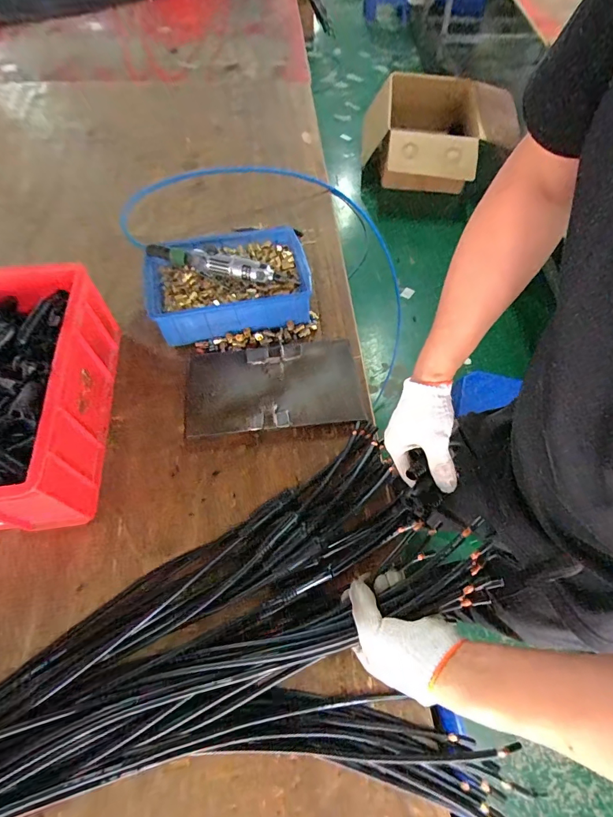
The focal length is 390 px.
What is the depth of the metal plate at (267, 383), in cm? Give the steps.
Endpoints: (185, 398), (361, 379)
Actual span ~ 31.3 cm
Span in the image = sqrt((361 - 185)**2 + (398 - 379)**2) = 177 px
Depth = focal length * actual span / span in the image = 390 * 31.3 / 177 = 69.0 cm
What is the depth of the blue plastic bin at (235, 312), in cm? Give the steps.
Endpoints: (144, 302), (311, 270)
Actual span ~ 32.7 cm
Span in the image = sqrt((311 - 144)**2 + (302 - 270)**2) = 170 px
Depth = focal length * actual span / span in the image = 390 * 32.7 / 170 = 75.0 cm
